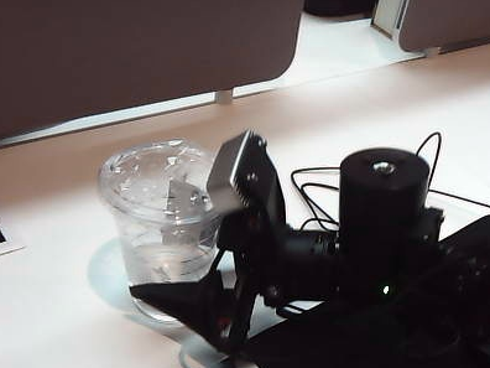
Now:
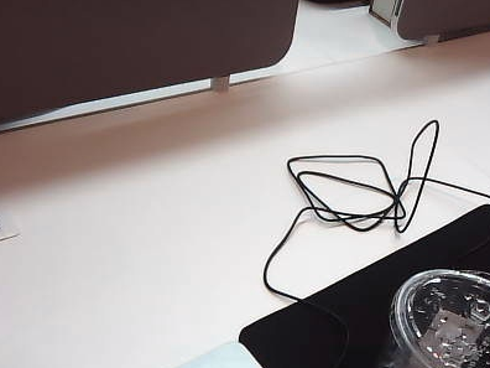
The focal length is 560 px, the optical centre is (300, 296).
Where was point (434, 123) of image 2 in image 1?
[437, 135]
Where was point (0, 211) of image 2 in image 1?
[7, 224]
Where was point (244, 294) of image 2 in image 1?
hidden
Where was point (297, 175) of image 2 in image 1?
[301, 186]
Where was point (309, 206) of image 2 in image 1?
[313, 217]
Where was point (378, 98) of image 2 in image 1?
[380, 110]
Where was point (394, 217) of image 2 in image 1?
hidden
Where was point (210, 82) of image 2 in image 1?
[214, 95]
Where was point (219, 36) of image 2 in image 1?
[223, 50]
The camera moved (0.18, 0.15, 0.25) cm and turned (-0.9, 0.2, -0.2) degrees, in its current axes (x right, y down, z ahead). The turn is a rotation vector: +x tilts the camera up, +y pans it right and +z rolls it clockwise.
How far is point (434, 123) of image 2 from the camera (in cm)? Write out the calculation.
Match in image 1: (437, 135)
Lens distortion: small
Without the rotation = (437, 135) rotated by (0.9, -0.2, 0.2) degrees = (436, 126)
Shift in y = 126 - 123 = 3 px, too small to triangulate
Estimated depth ≈ 76.6 cm
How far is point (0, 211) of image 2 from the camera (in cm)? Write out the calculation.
Match in image 1: (7, 224)
Lens distortion: small
Without the rotation = (7, 224) rotated by (0.9, -0.2, 0.2) degrees = (4, 214)
Shift in x = 4 - 0 = 4 px, too small to triangulate
Estimated depth ≈ 52.2 cm
